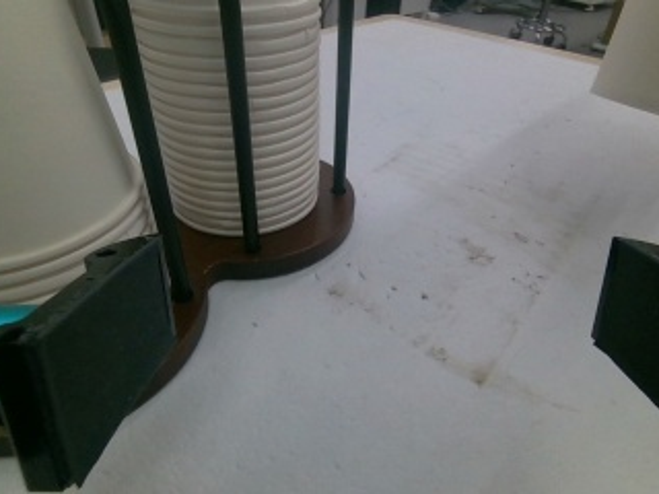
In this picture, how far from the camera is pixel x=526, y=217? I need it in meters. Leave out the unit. 0.250
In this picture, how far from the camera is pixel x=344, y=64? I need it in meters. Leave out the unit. 0.200
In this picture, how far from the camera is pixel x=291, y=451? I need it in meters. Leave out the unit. 0.141
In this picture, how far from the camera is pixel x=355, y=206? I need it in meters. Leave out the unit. 0.250
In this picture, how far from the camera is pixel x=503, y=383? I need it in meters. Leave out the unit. 0.163
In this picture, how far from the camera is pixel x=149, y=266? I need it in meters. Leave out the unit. 0.086
